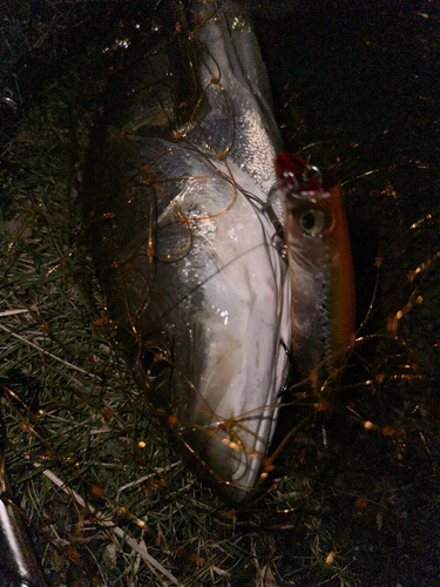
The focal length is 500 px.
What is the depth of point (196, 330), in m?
0.195
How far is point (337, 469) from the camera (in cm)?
23.7
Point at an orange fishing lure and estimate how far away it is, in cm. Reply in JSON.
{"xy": [317, 265], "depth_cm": 19.2}
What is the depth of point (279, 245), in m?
0.220
